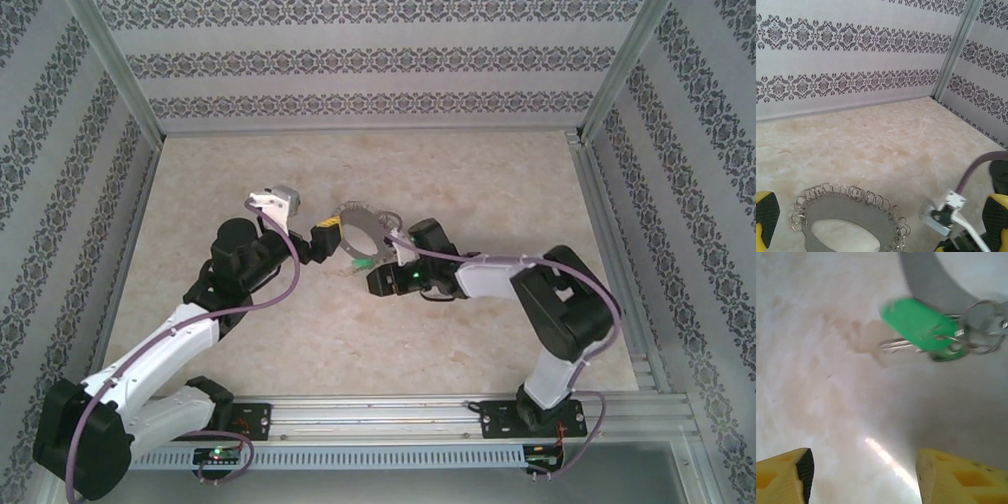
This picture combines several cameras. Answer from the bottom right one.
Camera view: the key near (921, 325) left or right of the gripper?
right
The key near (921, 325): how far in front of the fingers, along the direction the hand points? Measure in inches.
1.7 inches
